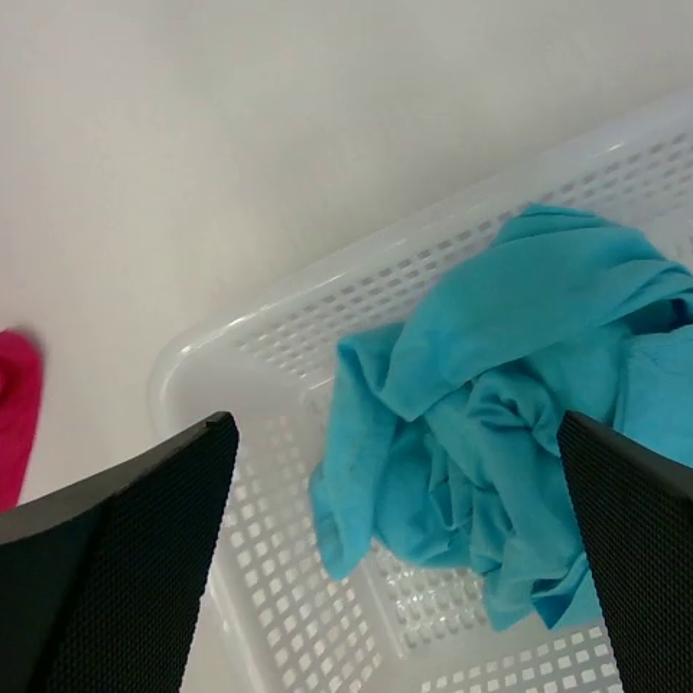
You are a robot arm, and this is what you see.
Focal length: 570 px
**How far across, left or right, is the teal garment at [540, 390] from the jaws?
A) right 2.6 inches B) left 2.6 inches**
A) right 2.6 inches

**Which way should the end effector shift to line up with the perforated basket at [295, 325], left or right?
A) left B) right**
A) left

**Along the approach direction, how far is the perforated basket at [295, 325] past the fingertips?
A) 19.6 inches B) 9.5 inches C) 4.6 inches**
C) 4.6 inches

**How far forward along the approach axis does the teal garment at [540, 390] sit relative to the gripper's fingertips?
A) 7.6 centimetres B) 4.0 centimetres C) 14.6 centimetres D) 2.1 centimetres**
A) 7.6 centimetres

